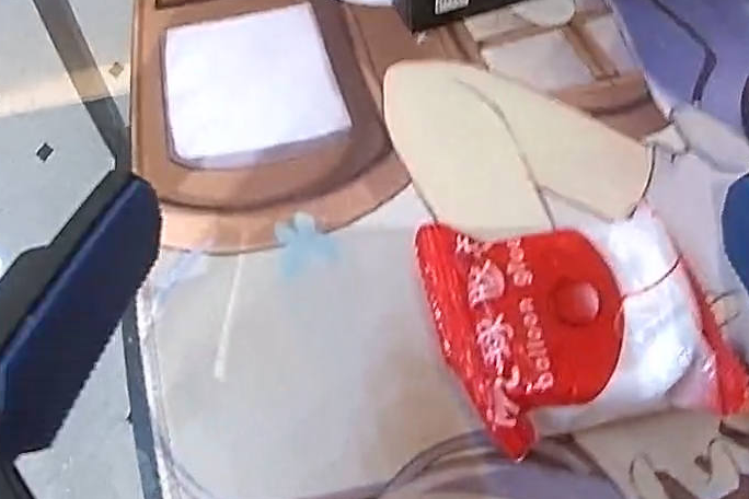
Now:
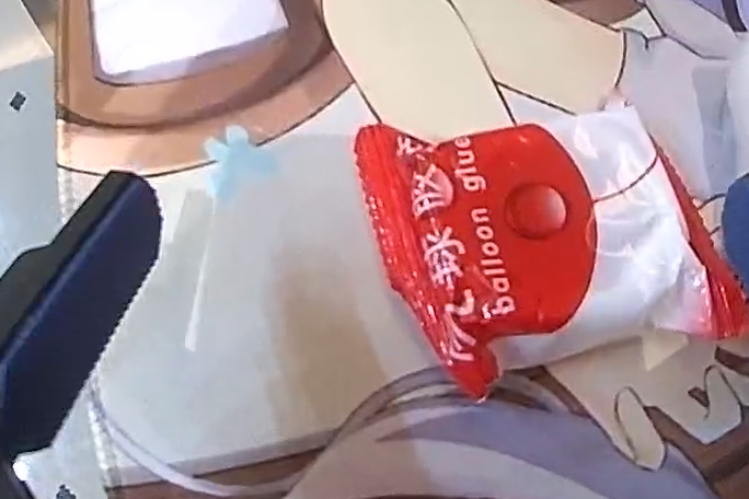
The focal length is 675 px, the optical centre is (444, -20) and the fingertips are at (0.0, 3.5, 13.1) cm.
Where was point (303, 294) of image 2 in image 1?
[363, 366]
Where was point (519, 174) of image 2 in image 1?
[560, 271]
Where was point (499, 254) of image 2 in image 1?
[542, 338]
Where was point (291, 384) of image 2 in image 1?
[348, 442]
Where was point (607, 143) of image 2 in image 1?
[636, 248]
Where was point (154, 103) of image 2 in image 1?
[226, 188]
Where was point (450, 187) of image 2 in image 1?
[502, 281]
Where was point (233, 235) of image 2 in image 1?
[300, 311]
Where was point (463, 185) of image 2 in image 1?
[514, 279]
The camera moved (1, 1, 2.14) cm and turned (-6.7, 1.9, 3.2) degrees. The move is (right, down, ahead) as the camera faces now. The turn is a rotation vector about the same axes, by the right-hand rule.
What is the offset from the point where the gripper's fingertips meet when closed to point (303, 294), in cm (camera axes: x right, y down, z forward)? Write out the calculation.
In image 1: (363, 366)
Lens distortion: too large to triangulate
Depth by eye ≈ 12.9 cm
Right of the camera ≈ -3.0 cm
Down from the camera ≈ 6.6 cm
From the fingertips = (right, down, depth) − fingertips = (-3.0, 6.6, 12.9) − (0.0, 3.5, 13.1) = (-3.0, 3.1, -0.2) cm
Would closing now pinch that exact spot? no
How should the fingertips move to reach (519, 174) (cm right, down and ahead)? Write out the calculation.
In image 1: (560, 271)
Lens distortion: too large to triangulate
Depth by eye ≈ 12.5 cm
Right of the camera = (x − centre x) × depth / focal length = (519 − 444) × 12.5 / 675 = 1.4 cm
Down from the camera = (y − centre y) × depth / focal length = (174 − (-20)) × 12.5 / 675 = 3.6 cm
From the fingertips = (right, down, depth) − fingertips = (1.4, 3.6, 12.5) − (0.0, 3.5, 13.1) = (1.4, 0.1, -0.6) cm
Would closing now pinch that exact spot? yes
